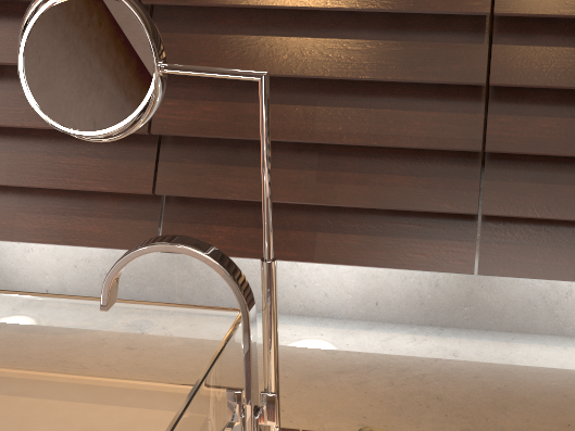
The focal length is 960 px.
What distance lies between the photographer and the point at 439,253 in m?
2.84

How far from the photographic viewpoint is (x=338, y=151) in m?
2.87

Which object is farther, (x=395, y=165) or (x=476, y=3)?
(x=395, y=165)

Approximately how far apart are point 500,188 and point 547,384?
0.58m

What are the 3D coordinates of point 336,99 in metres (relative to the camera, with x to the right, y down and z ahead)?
(0.14, -0.34, 2.80)

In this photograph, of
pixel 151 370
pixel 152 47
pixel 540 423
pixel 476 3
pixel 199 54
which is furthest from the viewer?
pixel 199 54

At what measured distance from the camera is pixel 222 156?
2935 mm

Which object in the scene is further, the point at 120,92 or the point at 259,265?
the point at 259,265

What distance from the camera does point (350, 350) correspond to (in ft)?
9.69

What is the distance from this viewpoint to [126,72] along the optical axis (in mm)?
1117

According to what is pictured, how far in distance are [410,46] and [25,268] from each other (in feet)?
5.10

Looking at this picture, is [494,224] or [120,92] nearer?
[120,92]

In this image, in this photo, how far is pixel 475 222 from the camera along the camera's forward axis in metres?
2.84

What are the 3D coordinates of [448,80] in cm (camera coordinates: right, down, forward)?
(44, -37, 264)

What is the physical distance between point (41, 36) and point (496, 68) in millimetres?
1724

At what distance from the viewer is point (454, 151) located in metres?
2.80

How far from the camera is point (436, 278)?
3.04 meters

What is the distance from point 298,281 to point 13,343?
1.92m

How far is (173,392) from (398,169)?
1.71 metres

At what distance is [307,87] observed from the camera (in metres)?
2.82

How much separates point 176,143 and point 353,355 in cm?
84

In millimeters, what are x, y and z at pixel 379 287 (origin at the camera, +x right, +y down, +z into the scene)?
(299, 232, 3092)

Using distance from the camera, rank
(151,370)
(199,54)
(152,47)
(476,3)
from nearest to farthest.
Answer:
(152,47) < (151,370) < (476,3) < (199,54)
